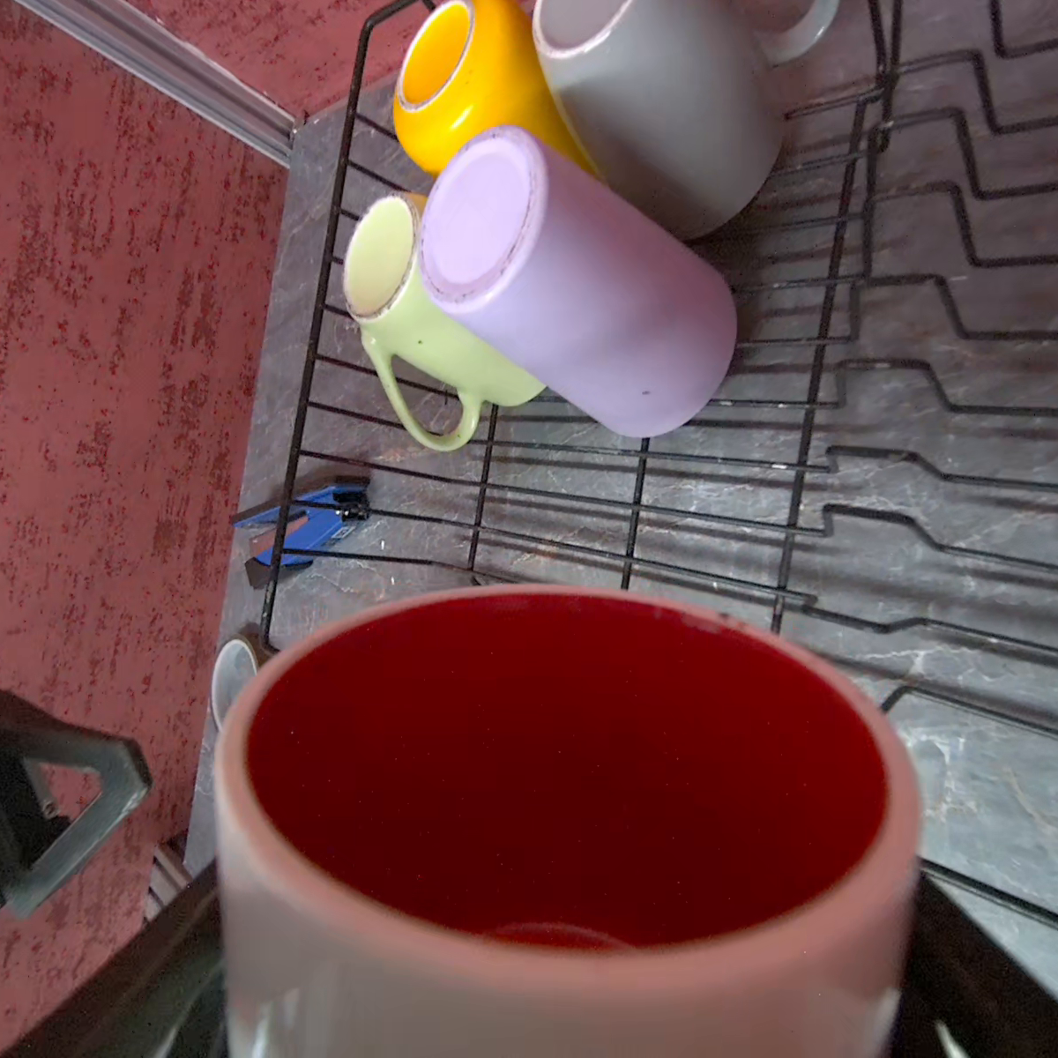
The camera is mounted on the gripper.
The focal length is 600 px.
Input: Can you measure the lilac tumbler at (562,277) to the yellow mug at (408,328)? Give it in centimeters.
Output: around 10.6 centimeters
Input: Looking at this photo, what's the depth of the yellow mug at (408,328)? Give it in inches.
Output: around 10.9 inches
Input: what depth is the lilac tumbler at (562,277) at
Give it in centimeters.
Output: around 19.5 centimeters
